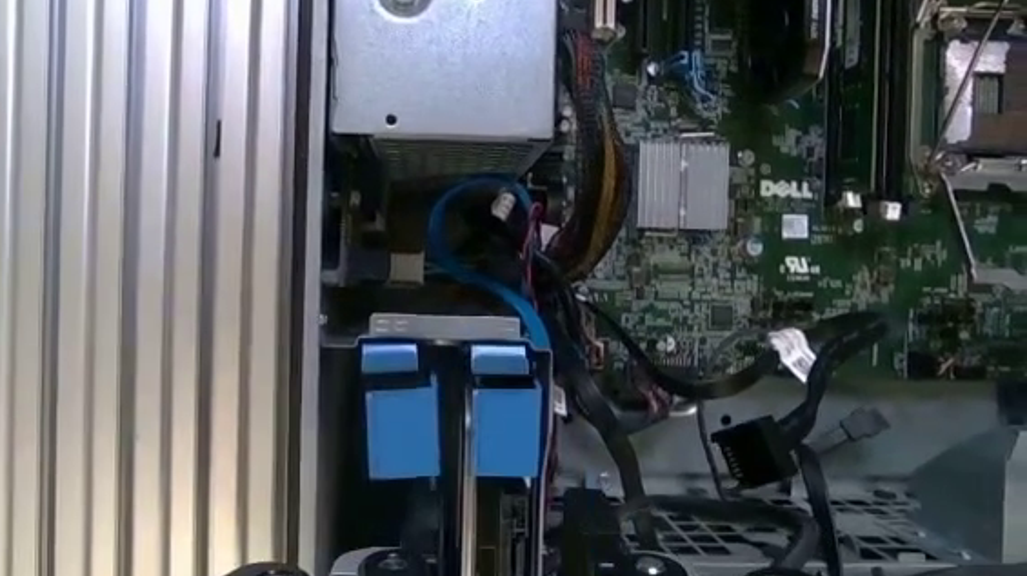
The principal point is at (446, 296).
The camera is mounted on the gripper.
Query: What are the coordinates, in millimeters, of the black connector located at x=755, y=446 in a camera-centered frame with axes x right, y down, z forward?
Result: (68, 33, 158)
